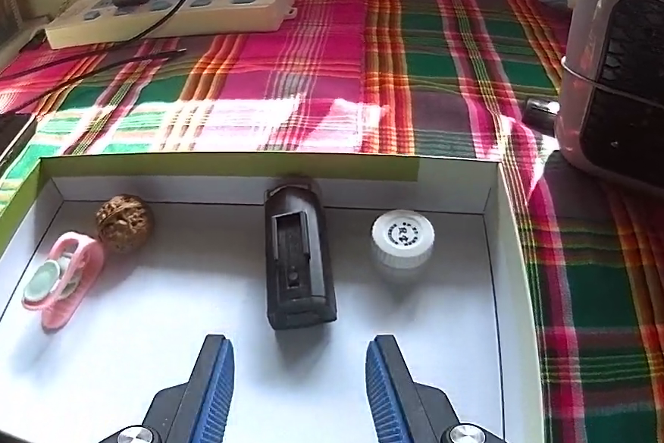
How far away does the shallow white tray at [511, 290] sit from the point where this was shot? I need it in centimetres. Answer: About 16.4 cm from the camera.
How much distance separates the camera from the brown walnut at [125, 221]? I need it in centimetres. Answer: I'd estimate 21.0 cm.
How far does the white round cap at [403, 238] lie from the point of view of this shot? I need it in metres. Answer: 0.188 m, roughly.
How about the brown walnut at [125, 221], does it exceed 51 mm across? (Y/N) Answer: N
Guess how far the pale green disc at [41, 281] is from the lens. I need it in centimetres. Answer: 18.8 cm.
